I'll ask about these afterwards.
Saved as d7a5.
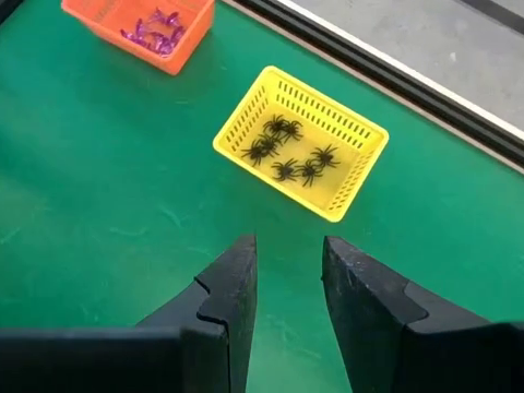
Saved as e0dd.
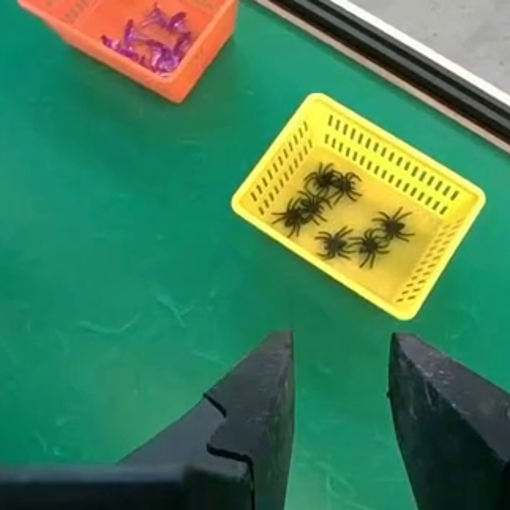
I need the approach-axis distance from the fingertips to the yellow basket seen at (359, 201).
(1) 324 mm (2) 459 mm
1
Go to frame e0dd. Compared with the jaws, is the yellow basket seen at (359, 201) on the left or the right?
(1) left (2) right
2
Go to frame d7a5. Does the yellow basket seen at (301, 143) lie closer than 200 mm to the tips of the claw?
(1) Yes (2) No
2
